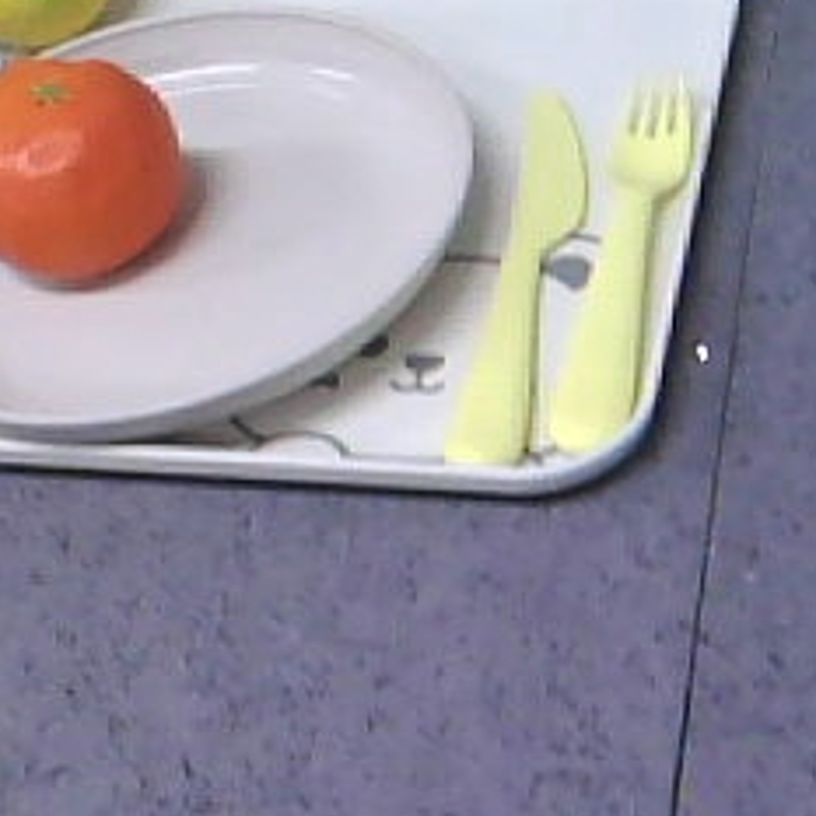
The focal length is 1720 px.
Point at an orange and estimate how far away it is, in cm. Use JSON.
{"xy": [64, 166], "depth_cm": 50.7}
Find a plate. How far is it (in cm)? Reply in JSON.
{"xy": [330, 138], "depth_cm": 57.7}
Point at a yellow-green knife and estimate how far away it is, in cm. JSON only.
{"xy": [495, 418], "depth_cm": 47.2}
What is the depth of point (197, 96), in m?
0.61
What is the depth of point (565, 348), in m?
0.49
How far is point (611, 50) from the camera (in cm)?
57.8
